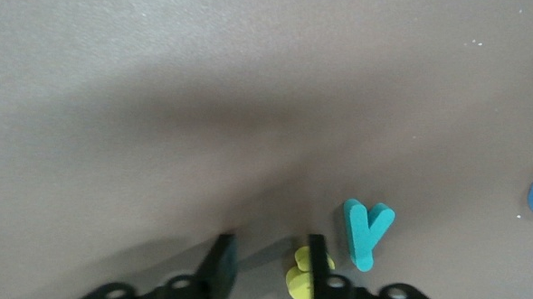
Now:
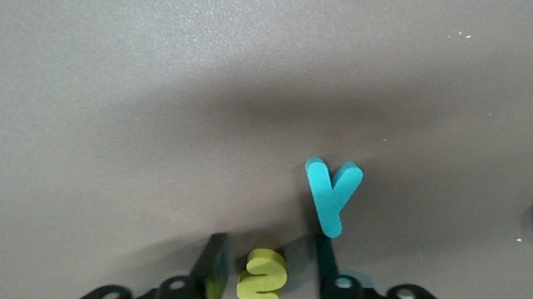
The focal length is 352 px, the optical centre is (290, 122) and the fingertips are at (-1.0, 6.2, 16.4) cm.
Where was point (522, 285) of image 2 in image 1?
[522, 256]
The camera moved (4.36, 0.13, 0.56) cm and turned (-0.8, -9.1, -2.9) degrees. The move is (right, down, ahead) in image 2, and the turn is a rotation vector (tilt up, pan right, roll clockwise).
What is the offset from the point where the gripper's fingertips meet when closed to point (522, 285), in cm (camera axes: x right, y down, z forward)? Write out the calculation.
In image 1: (522, 256)
Lens distortion: small
Without the rotation = (522, 256) rotated by (0.8, 9.1, 2.9) degrees = (602, 282)
Disparity in x = 602 - 522 = 80 px
Pixels from centre = 602 - 290 = 312 px
Depth = (focal length * move right - pixels from centre * move ahead) / disparity = (352 * 4.36 - 312 * 0.56) / 80 = (1534.72 - 174.72) / 80 = 1360 / 80 = 17.0 cm
Right of the camera: about 11.3 cm
Down from the camera: about 8.0 cm
From the fingertips = (right, down, depth) - fingertips = (11.3, 8.0, 17.0) - (-1.0, 6.2, 16.4) = (12.3, 1.8, 0.6) cm
Would the fingertips close on that exact spot? no
